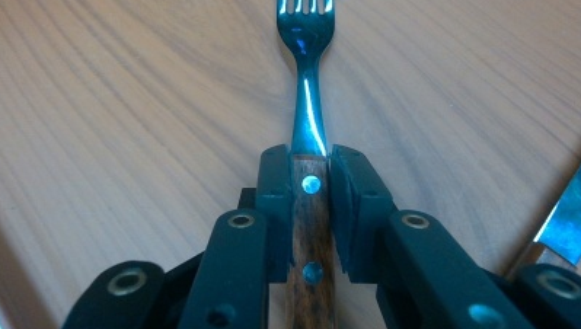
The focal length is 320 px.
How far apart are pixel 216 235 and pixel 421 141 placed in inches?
3.34

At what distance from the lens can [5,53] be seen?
0.435 ft

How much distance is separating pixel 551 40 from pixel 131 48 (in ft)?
0.554

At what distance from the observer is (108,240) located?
0.363 ft

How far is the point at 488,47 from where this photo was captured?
0.411ft

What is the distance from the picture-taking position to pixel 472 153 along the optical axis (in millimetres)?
115

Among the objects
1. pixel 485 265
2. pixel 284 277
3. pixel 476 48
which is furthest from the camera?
pixel 476 48

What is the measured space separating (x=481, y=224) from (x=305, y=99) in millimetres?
74

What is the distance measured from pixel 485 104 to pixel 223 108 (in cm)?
9.9

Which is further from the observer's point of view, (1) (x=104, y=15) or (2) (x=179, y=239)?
(1) (x=104, y=15)

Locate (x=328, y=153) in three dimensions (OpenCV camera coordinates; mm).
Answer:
(12, -3, 99)

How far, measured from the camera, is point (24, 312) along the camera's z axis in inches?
4.07

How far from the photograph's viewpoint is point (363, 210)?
0.241 feet

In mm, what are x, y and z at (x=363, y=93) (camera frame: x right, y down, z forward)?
(28, -27, 122)

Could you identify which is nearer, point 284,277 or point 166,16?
point 284,277

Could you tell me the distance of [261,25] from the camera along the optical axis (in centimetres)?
13.2

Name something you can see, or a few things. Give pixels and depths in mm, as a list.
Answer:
- fork (306, 34): 110 mm

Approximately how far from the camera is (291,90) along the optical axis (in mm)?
124
